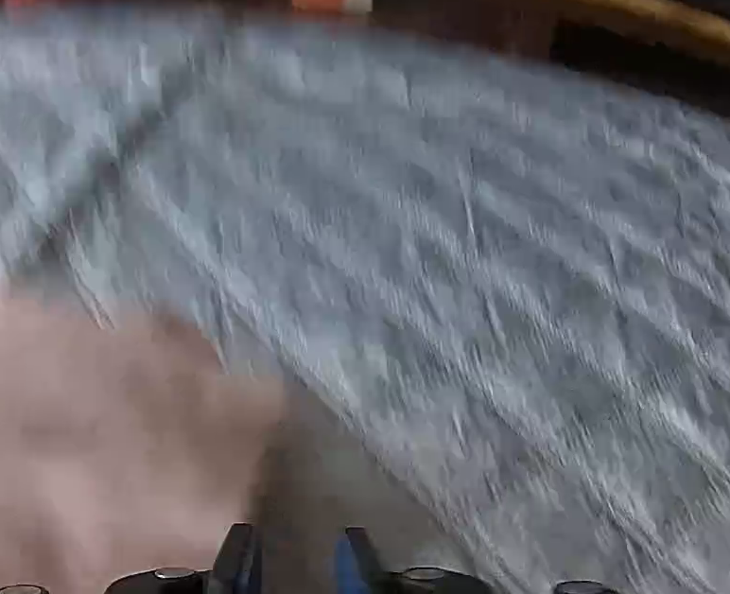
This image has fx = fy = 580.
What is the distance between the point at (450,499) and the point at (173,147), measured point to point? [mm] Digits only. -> 257
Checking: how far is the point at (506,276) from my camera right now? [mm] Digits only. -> 298
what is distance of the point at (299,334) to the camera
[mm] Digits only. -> 255
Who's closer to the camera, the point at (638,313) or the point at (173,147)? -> point at (638,313)
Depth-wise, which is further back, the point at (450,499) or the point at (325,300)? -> point at (325,300)
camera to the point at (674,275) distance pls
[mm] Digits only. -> 318
